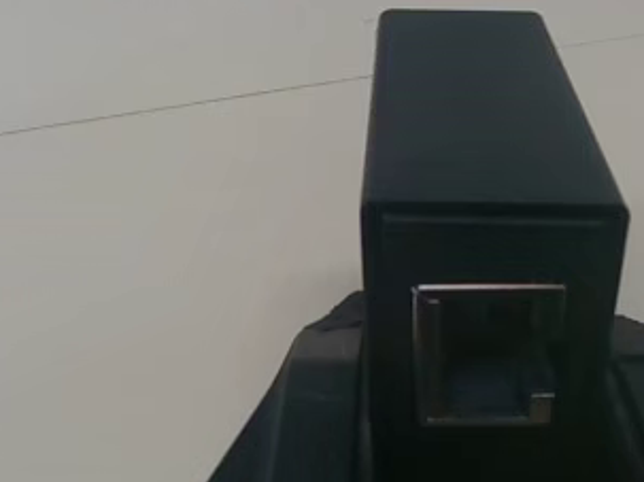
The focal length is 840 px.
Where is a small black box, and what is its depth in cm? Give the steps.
Location: (494, 219)
Opposite edges: (366, 337), (606, 337)
Size in pixels = 606 - 366 = 240 px
Physical size ≈ 2.0 cm
Distance from the camera = focal length * physical size / size in pixels = 840 * 2.0 / 240 = 7.0 cm
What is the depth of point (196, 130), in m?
0.172
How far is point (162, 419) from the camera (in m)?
0.118
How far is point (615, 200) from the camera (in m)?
0.067
